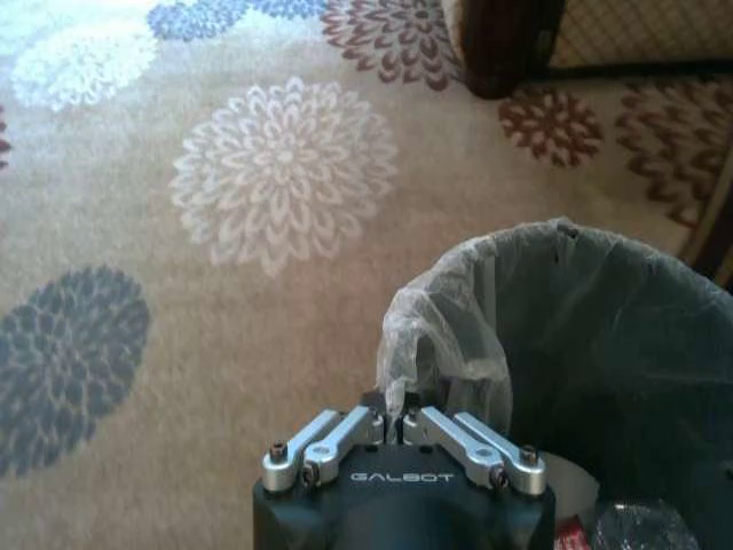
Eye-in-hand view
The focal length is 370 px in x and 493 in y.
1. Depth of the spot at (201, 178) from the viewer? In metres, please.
About 0.716 metres.
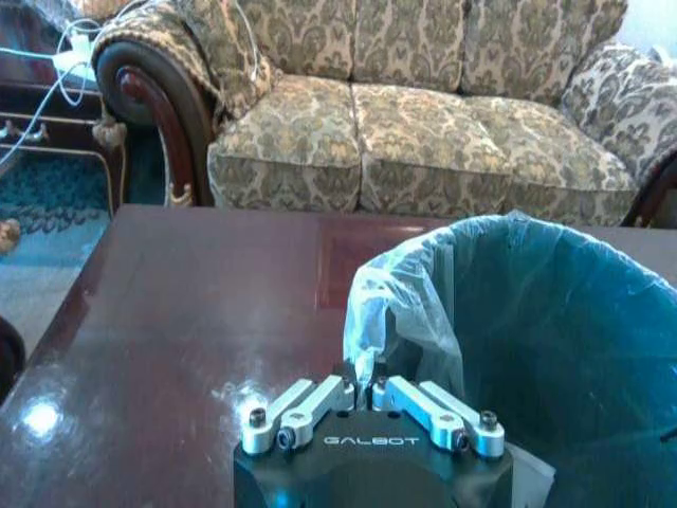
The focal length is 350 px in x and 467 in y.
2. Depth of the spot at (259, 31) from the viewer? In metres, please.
About 1.480 metres.
